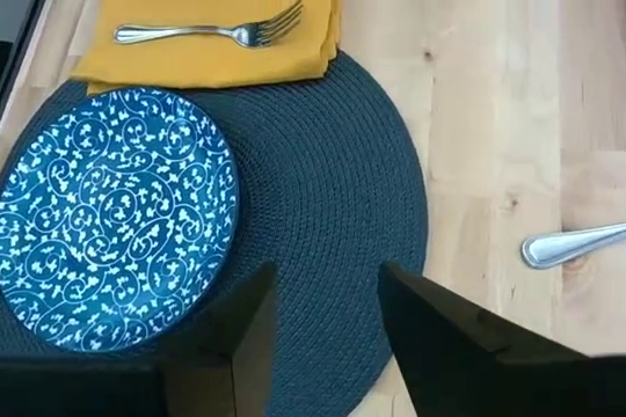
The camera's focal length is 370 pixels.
In this wrist-camera shot, is the cutlery handle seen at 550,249 to the right or the left of the blue-white patterned dish seen at 117,213?
1: left
2: right

2

Quick check: if the gripper pushes 0.1 meters straight ahead, do the fingertips go beyond the blue-white patterned dish seen at 117,213?
1: No
2: Yes

1

